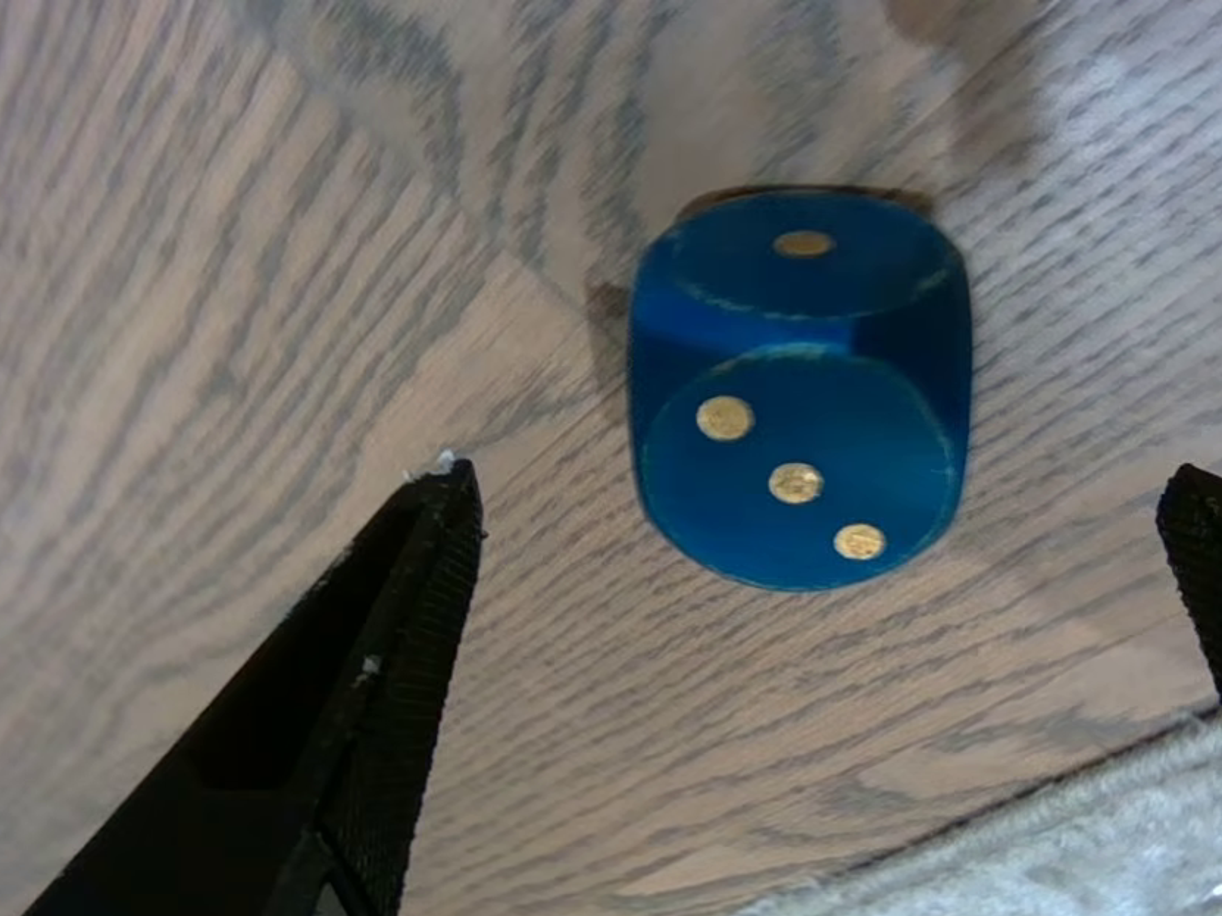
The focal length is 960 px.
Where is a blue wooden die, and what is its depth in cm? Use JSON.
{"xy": [797, 291], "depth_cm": 12.3}
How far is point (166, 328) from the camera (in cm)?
18.3
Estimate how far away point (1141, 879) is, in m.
0.30
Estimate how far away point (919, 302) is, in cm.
12.4
